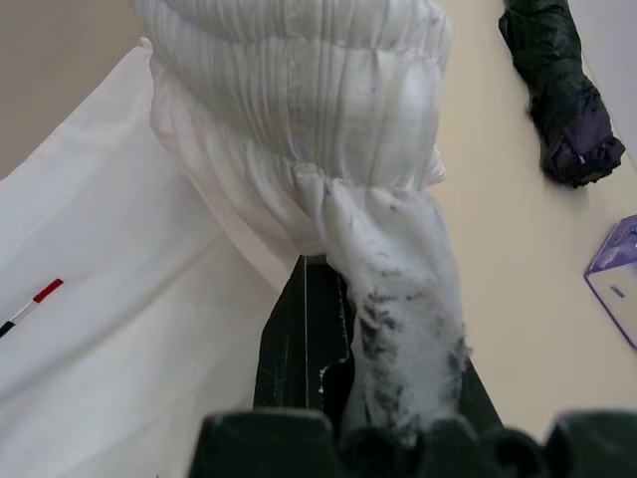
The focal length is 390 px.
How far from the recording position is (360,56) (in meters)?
0.07

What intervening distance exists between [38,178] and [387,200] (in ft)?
0.66

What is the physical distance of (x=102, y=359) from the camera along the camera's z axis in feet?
0.59

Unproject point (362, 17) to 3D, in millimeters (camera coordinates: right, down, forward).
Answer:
(8, -35, 62)

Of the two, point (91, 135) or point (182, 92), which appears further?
point (91, 135)

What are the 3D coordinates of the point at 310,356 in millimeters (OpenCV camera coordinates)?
(-1, 18, 61)

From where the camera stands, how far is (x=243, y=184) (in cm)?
9.7

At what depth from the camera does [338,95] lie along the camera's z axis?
66mm

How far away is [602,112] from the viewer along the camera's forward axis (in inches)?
15.93

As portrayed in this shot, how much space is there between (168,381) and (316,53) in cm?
17.7

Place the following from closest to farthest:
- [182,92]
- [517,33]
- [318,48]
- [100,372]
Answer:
[318,48] → [182,92] → [100,372] → [517,33]

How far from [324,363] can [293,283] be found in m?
0.02

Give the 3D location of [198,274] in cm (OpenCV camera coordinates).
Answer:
(-6.2, 2.0, 21.2)

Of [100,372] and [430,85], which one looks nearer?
[430,85]

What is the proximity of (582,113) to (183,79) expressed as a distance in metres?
0.45

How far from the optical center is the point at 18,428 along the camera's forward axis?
6.31 inches

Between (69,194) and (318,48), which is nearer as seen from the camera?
(318,48)

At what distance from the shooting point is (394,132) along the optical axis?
66 mm

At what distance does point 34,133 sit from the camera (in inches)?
8.14

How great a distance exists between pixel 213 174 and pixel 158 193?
123 millimetres

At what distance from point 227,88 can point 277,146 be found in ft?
0.06

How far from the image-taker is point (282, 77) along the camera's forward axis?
70 millimetres

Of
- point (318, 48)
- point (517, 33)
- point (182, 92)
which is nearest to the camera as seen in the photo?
point (318, 48)
